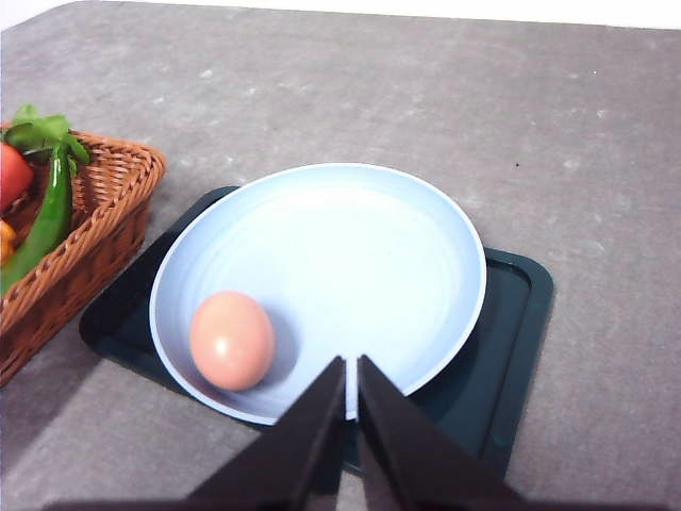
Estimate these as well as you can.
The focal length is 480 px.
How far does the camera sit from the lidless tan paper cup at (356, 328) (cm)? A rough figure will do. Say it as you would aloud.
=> lidless tan paper cup not found
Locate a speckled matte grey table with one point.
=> (596, 138)
